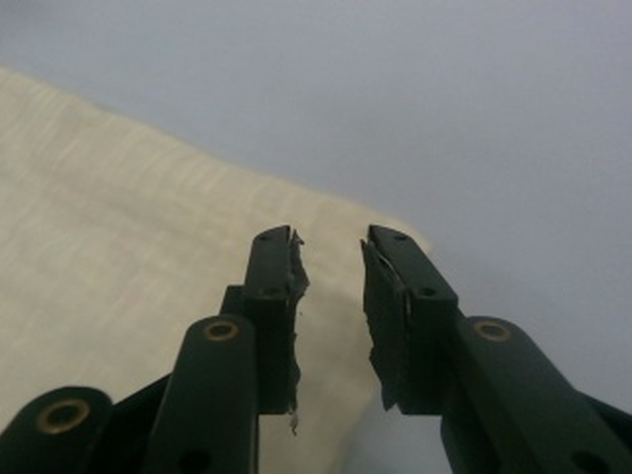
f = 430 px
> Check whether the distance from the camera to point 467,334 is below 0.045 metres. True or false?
false
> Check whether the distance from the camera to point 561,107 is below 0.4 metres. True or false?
true
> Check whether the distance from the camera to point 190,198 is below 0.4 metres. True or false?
true
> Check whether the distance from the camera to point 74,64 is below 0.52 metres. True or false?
true
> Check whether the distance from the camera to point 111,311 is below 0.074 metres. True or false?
false
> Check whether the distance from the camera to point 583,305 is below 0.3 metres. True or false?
true
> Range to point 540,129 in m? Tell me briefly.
About 0.173 metres from the camera.
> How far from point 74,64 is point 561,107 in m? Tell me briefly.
Roughly 0.227 metres in a straight line.
